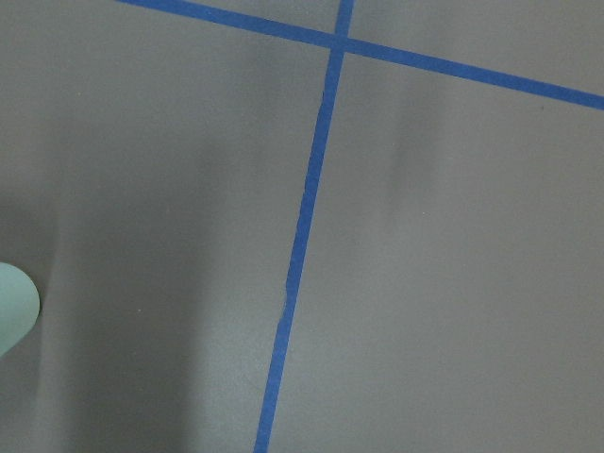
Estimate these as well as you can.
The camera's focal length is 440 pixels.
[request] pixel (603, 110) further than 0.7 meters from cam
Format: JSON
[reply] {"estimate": false}
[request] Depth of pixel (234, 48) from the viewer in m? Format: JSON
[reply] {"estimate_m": 0.307}
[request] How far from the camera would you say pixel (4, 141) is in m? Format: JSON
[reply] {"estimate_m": 0.298}
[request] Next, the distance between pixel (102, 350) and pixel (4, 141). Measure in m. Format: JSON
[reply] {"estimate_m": 0.160}
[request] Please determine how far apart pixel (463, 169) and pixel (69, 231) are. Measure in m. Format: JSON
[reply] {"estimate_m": 0.289}
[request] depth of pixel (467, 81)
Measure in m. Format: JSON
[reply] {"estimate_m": 0.323}
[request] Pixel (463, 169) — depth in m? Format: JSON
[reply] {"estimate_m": 0.326}
